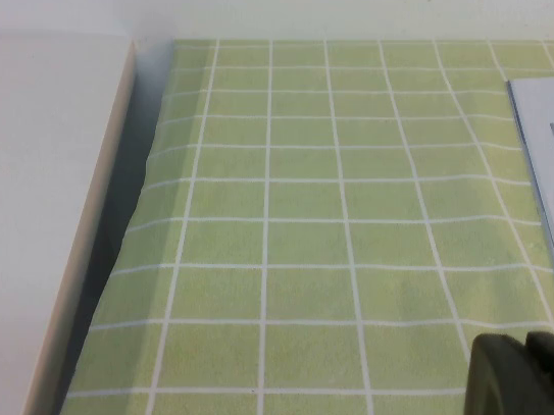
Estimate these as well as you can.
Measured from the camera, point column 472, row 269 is 347 mm away.
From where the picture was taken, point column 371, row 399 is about 280 mm away.
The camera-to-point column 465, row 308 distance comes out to 324 mm.
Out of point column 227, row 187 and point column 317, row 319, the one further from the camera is point column 227, row 187.
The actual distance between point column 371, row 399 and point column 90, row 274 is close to 203 mm.
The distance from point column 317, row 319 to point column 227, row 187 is 127 mm.
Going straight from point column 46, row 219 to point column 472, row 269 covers 254 mm.
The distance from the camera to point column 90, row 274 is 394 mm.
